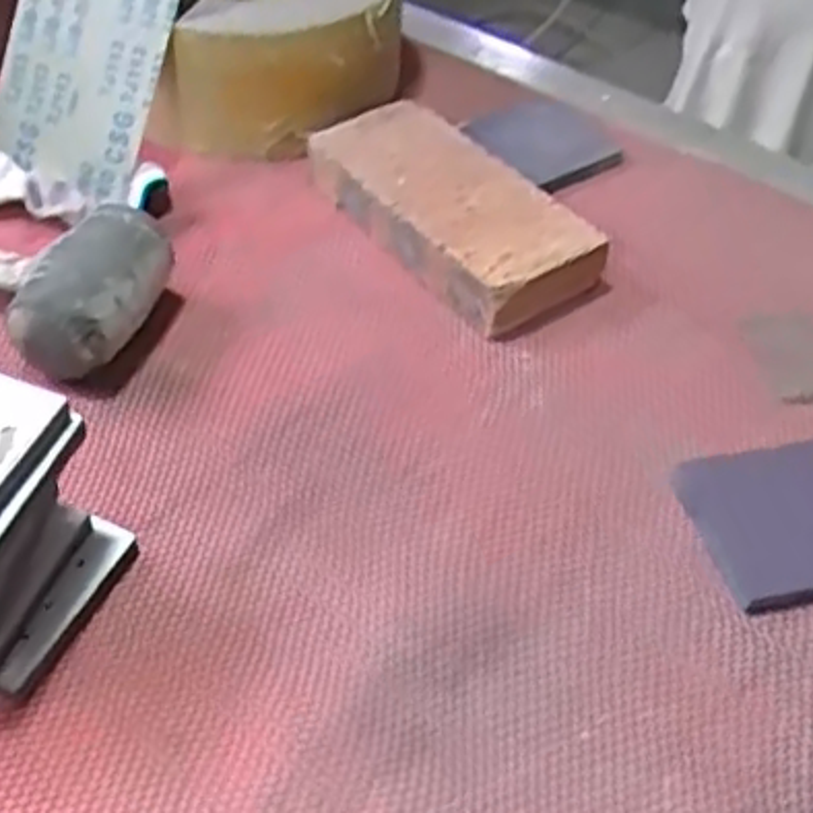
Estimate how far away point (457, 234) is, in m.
0.83
